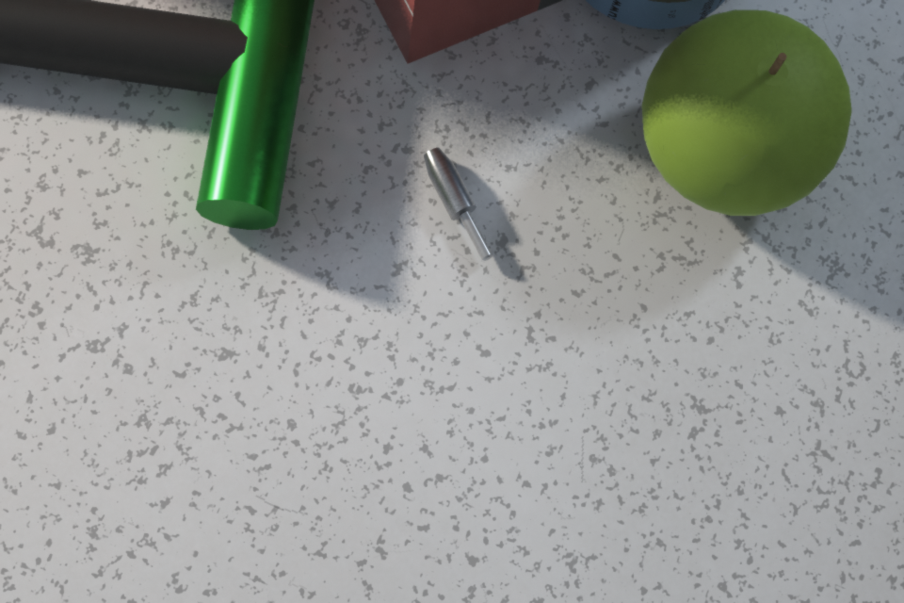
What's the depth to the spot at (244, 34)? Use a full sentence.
Measured from the camera, the spot at (244, 34) is 473 mm away.
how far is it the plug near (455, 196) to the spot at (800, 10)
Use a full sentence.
From the plug near (455, 196) to the spot at (800, 10) it is 150 mm.
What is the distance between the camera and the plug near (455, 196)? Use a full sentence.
The camera is separated from the plug near (455, 196) by 479 mm.
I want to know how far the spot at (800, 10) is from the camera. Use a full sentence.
The spot at (800, 10) lies at roughly 521 mm from the camera.
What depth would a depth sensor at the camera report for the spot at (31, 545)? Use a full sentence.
Looking through the camera, the spot at (31, 545) is about 444 mm away.
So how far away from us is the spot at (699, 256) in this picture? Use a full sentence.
The scene depth at the spot at (699, 256) is 490 mm.
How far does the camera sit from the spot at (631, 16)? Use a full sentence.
The scene depth at the spot at (631, 16) is 501 mm.
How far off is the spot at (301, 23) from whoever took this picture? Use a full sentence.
The z-distance from the camera to the spot at (301, 23) is 481 mm.
